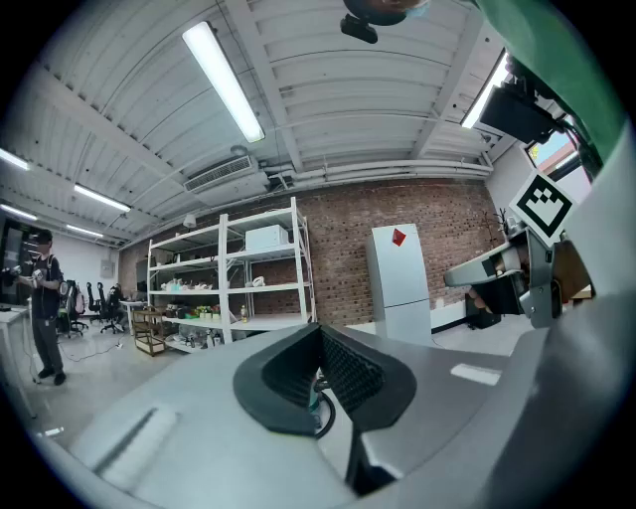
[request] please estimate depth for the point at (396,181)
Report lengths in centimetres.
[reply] That's 221.6 centimetres.
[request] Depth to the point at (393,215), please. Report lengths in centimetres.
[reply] I'd estimate 212.7 centimetres.
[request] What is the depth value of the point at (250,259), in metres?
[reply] It's about 2.077 metres away.
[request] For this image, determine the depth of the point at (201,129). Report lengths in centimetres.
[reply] It's about 124.4 centimetres away.
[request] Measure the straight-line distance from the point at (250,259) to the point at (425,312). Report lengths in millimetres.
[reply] That's roughly 2288 millimetres.
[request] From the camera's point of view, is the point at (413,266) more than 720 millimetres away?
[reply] yes
